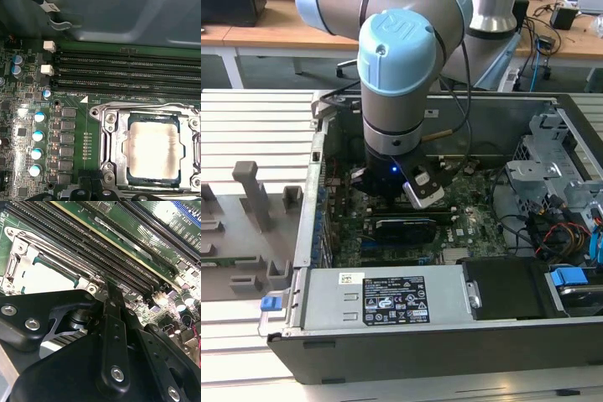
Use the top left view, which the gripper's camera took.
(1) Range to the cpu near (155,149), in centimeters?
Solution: 16.9 centimeters
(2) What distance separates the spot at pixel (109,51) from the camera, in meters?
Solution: 0.187 meters
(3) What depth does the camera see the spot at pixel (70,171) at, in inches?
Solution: 6.5 inches
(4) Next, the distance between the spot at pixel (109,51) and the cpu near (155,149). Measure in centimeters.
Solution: 9.2 centimeters
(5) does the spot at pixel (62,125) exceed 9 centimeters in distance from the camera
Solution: Yes
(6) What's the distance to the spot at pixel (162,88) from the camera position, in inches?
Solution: 7.3 inches
